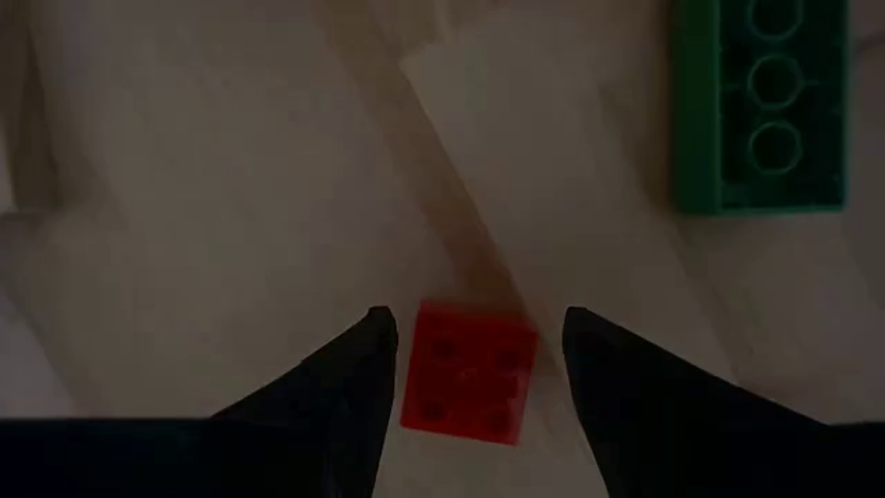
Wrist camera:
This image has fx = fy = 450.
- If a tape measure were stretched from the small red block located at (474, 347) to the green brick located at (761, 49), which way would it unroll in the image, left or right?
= right
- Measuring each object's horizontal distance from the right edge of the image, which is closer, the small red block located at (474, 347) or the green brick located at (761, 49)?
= the green brick
